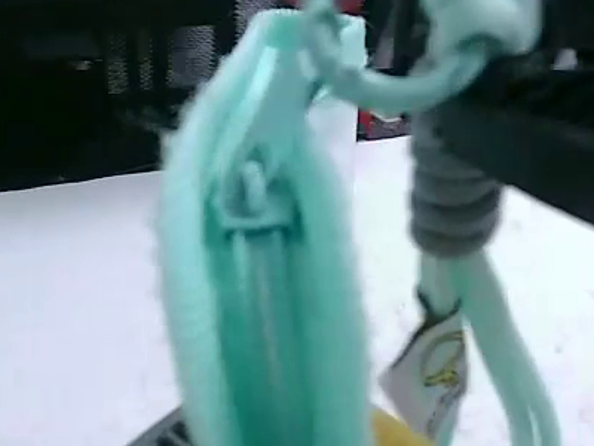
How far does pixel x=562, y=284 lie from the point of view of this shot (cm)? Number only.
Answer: 43.2
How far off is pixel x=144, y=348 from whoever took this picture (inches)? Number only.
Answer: 14.5
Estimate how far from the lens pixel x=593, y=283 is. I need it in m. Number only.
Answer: 0.435
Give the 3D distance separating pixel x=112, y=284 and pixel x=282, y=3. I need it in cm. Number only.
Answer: 31.0
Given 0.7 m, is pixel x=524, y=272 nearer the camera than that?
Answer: Yes
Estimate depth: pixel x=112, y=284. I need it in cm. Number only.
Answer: 41.4
